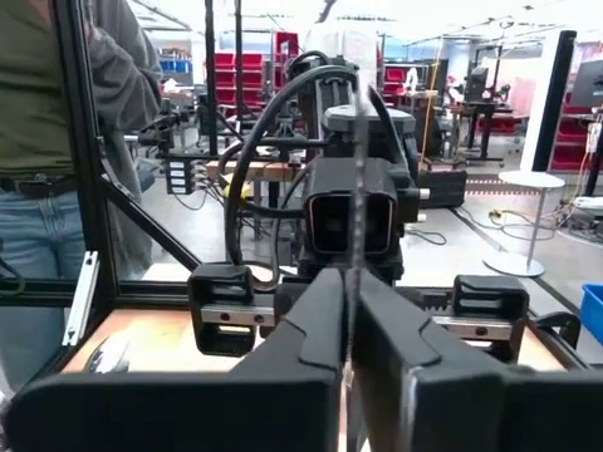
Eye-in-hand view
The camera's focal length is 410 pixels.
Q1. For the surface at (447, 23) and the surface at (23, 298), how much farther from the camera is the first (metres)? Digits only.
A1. 4.119

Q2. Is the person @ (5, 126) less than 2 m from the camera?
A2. yes

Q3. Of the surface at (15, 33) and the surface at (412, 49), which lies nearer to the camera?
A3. surface at (15, 33)

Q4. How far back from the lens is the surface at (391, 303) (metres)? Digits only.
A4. 0.083

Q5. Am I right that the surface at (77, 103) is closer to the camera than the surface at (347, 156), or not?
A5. no

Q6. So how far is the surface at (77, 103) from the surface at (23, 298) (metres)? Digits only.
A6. 0.365

